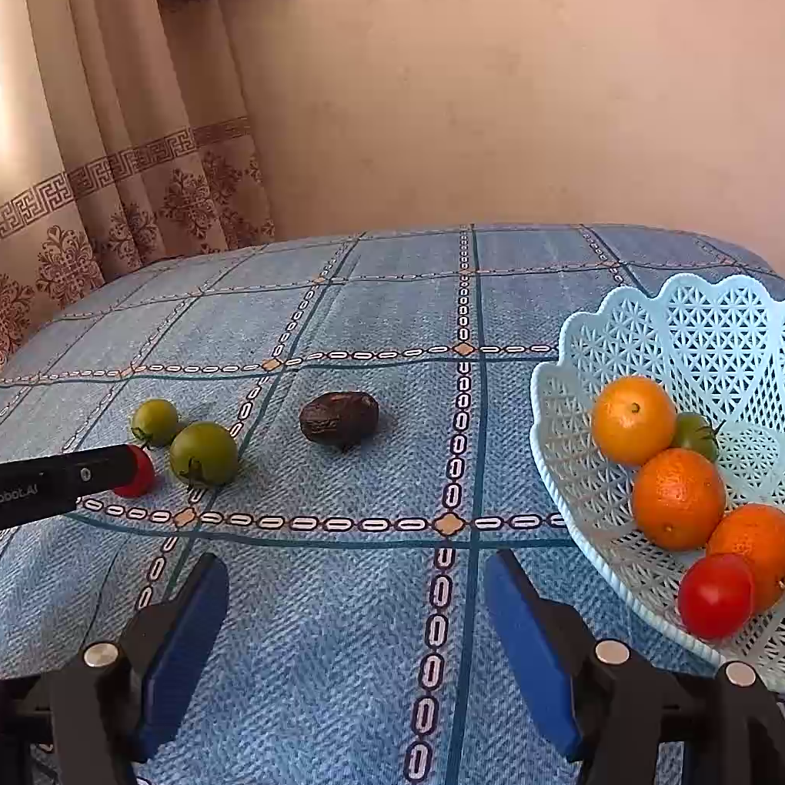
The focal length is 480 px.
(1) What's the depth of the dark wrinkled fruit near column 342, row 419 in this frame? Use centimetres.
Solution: 22 cm
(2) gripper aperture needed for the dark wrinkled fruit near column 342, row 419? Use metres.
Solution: 0.04 m
